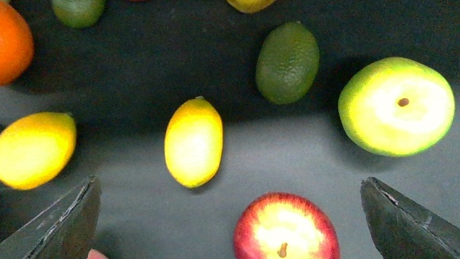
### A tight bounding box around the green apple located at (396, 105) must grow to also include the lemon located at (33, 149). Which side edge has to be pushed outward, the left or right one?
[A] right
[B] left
B

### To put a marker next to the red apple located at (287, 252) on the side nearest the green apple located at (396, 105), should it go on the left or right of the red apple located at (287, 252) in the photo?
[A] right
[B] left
A

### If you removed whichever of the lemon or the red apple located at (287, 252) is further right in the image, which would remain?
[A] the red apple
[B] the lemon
B

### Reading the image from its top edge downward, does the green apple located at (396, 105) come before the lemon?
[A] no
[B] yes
B

